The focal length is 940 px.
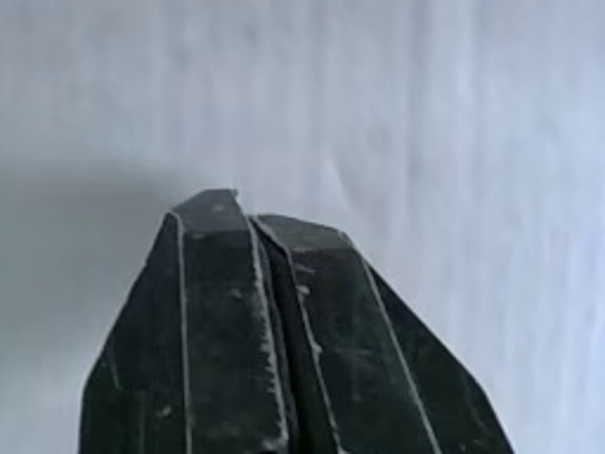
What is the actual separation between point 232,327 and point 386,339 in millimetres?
12

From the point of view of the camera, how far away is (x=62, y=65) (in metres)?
0.123

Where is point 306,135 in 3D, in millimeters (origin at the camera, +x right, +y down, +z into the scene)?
(0, -13, 136)

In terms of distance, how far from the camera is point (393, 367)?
73 mm

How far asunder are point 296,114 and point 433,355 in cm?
6.7

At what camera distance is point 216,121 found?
131mm

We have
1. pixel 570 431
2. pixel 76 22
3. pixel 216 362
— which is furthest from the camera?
pixel 570 431

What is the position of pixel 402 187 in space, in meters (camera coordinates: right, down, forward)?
(0.015, -0.006, 0.144)

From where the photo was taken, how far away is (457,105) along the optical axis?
14.5 cm

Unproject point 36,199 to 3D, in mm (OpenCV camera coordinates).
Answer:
(-36, -4, 124)

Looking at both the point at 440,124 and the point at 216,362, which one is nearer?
the point at 216,362

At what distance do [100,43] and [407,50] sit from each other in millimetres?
46

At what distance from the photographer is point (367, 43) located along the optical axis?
0.452 feet

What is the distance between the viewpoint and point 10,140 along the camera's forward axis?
0.122 meters

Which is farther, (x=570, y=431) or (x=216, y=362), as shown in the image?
(x=570, y=431)

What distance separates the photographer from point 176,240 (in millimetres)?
82

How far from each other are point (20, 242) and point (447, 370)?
0.071 m

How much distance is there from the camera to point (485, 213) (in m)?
0.151

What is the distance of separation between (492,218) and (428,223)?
0.012 meters

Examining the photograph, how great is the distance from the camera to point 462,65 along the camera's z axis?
0.144 meters

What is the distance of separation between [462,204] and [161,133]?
4.9 cm

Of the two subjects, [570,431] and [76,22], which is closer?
[76,22]

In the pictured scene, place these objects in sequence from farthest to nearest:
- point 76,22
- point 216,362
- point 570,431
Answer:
point 570,431 → point 76,22 → point 216,362
